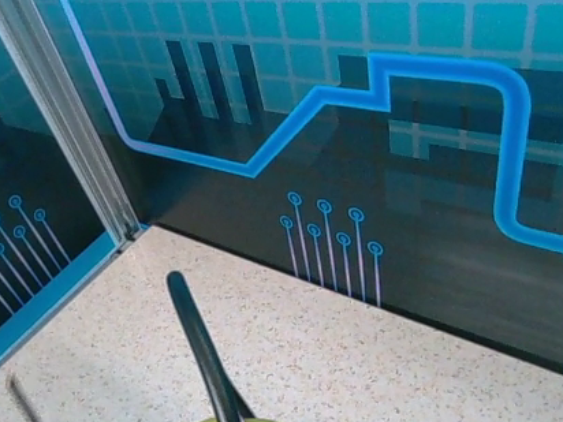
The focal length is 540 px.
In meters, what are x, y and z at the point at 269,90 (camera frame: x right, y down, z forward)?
(-0.012, -0.111, 0.507)

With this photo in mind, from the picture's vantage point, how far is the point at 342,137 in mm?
492

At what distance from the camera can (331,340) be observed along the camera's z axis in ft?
1.902

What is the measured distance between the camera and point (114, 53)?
604 millimetres

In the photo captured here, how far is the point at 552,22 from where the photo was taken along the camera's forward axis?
0.344m

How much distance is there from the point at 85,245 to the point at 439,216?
0.543 m

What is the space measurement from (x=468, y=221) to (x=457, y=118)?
0.098 metres

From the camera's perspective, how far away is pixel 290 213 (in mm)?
601

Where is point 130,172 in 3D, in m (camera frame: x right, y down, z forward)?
(-0.215, -0.054, 0.751)

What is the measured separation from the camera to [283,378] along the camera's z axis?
21.76 inches

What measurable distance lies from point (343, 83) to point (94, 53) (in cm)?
32.8

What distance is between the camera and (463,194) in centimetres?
45.6

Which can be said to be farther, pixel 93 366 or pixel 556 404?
pixel 93 366

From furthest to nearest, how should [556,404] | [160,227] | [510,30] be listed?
[160,227] > [556,404] > [510,30]

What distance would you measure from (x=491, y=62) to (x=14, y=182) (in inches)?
22.85

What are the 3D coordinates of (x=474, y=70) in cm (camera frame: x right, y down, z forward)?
(13.3, -9.7, 38.9)

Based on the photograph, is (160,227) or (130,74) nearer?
(130,74)

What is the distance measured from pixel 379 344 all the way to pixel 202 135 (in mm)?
298

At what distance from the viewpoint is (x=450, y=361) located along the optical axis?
537mm

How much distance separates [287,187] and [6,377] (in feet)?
1.370

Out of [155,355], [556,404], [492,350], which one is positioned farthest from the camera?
[155,355]

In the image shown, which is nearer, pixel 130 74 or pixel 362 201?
pixel 362 201

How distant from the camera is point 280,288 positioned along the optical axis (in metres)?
0.652
